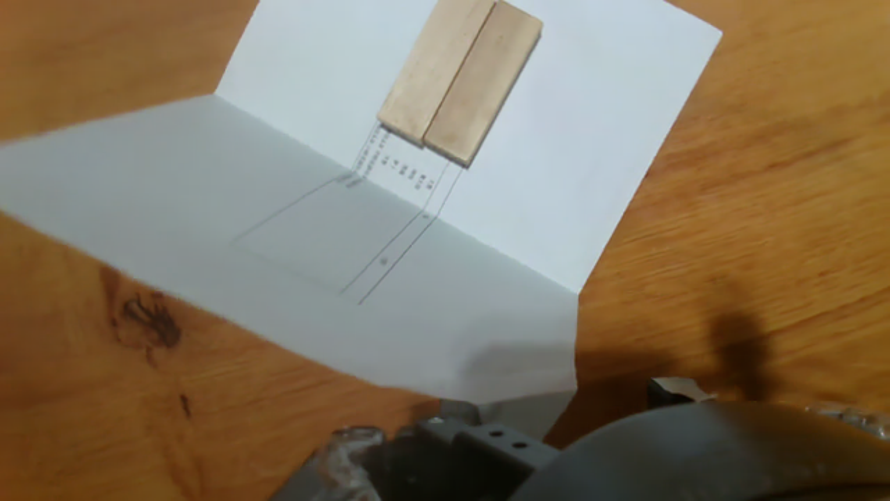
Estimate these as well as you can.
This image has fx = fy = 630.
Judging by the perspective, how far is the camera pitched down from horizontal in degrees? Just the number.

86

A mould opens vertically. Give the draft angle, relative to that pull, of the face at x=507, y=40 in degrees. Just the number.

88

